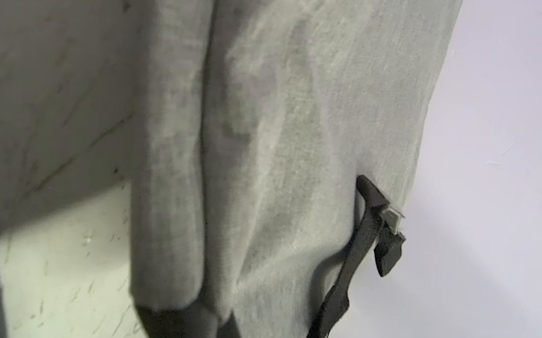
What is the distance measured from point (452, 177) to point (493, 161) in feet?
0.172

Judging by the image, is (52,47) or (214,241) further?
(214,241)

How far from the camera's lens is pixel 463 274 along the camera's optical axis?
2.009 ft

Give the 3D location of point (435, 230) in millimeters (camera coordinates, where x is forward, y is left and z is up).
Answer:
(607, -236, -79)

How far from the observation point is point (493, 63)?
1.639 ft

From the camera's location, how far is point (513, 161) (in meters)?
0.531

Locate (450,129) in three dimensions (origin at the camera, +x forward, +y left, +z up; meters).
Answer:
(0.548, -0.242, 0.058)

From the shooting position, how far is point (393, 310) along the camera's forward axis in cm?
68.7

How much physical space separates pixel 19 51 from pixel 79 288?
6.4cm

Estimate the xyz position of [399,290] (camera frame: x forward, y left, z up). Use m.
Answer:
(0.668, -0.200, -0.178)

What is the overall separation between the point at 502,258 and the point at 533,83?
229 mm

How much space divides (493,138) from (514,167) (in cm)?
4.1

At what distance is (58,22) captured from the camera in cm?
5.4

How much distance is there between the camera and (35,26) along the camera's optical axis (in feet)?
0.169

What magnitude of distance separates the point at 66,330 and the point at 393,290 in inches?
25.44

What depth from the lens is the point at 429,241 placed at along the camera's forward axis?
0.617m

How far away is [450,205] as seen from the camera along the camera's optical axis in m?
0.585

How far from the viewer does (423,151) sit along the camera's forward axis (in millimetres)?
571

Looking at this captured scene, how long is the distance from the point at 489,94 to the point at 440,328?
0.352m
